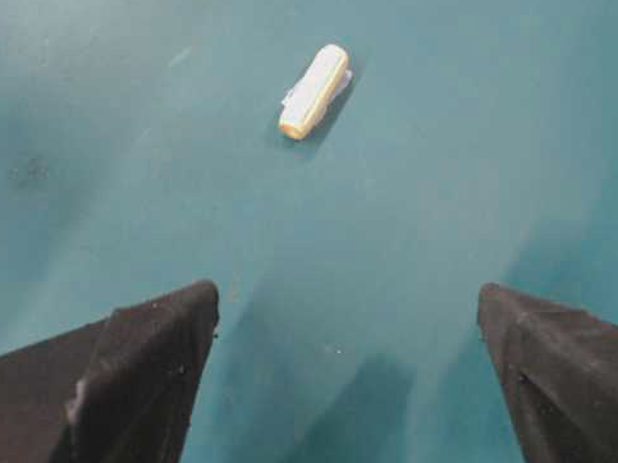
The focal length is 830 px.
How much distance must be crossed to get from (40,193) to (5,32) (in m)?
0.043

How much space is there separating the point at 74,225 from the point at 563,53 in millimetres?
137

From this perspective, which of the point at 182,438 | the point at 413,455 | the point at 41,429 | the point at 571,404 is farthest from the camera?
the point at 413,455

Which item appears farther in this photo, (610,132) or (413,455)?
(610,132)

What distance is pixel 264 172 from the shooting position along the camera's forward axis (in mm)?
206

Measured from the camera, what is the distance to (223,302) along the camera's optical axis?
7.62 inches

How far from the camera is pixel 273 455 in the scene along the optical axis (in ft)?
0.601

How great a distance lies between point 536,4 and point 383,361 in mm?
111

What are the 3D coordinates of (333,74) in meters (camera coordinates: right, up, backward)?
(0.006, 0.039, -0.210)

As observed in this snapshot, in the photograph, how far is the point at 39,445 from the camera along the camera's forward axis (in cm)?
8.5

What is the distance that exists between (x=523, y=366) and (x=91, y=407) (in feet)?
0.219

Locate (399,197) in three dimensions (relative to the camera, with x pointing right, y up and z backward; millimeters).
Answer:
(23, 8, -208)

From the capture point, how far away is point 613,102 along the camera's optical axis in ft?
0.739

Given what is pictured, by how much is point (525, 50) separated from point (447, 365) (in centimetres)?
9.0

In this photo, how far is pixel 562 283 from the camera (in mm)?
206

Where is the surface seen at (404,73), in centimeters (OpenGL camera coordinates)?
(2.5, 4.1, -21.9)

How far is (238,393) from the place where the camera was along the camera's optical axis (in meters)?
0.187

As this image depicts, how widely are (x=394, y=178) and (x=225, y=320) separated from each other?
0.183 feet

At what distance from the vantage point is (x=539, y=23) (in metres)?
0.230

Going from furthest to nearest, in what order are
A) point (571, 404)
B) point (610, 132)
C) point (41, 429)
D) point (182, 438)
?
point (610, 132) > point (182, 438) > point (571, 404) > point (41, 429)

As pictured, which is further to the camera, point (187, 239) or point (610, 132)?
point (610, 132)

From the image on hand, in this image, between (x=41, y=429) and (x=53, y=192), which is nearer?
(x=41, y=429)

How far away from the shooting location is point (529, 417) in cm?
12.9
